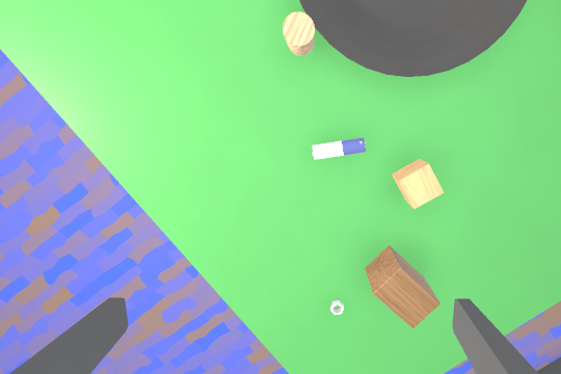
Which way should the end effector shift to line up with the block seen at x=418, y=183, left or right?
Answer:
right
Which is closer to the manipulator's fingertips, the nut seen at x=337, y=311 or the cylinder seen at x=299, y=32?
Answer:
cylinder
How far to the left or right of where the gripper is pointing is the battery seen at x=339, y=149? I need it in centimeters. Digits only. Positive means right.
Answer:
2.3
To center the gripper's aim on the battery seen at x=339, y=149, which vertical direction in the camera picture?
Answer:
up
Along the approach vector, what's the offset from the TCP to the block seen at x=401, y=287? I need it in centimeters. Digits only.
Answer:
21.9
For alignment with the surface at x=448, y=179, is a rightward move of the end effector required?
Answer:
Yes
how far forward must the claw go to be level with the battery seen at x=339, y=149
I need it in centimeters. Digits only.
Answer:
25.8
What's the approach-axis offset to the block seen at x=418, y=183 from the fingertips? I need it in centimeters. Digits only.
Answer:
24.3
